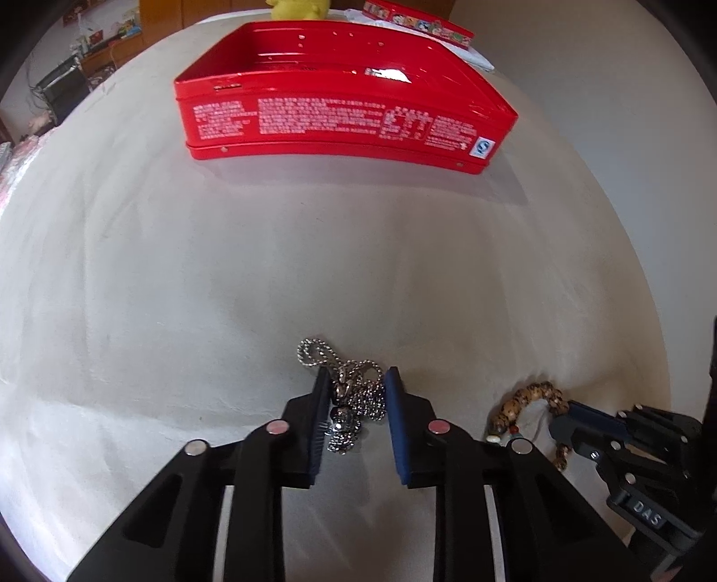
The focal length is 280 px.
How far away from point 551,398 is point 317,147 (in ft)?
0.75

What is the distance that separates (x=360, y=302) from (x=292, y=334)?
0.04 meters

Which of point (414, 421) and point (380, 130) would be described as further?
point (380, 130)

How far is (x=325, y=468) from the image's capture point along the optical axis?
0.348 feet

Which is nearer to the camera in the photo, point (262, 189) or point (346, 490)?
point (346, 490)

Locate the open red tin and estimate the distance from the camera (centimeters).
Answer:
[340,120], 15.0 centimeters

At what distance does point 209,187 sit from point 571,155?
0.54 m

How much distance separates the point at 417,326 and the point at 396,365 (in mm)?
25

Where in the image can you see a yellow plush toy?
(298, 7)

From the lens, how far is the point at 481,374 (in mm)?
137

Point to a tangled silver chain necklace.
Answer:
(359, 399)

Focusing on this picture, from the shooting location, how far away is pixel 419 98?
5.35 inches

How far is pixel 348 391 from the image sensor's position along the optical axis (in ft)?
0.39

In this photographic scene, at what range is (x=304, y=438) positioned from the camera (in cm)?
7.7

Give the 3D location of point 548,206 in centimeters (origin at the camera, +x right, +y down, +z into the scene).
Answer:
(19.3, -10.0, 21.7)

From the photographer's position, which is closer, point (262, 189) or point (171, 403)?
point (171, 403)

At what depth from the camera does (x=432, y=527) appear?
0.10 metres

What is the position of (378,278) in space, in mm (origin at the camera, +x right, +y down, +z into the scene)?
(11, -14, 146)

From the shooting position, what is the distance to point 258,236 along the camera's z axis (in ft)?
0.47

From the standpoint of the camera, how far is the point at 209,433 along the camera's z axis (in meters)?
0.10
